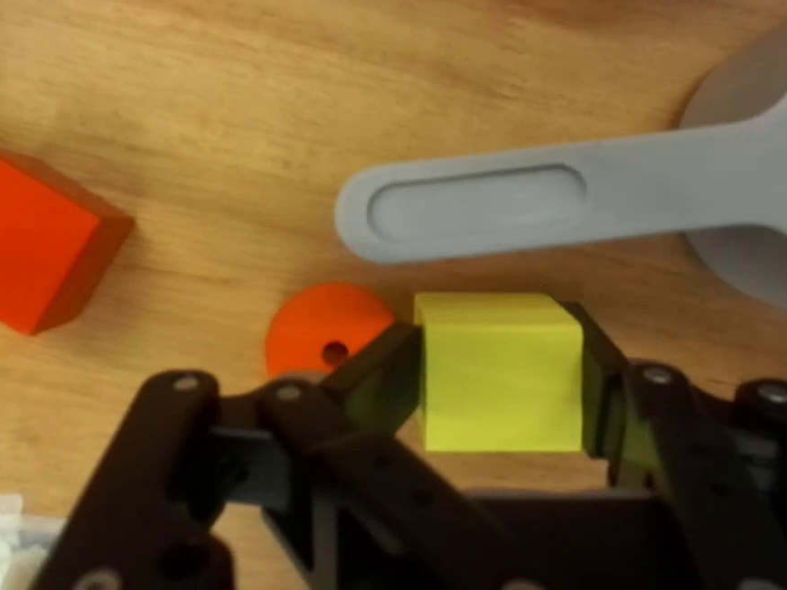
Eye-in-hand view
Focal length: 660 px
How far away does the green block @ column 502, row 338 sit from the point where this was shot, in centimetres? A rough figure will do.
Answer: ~15cm
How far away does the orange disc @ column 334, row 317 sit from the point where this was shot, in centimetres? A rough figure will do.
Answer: ~17cm
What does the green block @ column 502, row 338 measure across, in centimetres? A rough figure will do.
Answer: ~3cm
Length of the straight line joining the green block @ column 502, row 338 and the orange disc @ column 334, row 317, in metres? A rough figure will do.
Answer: ~0.04m
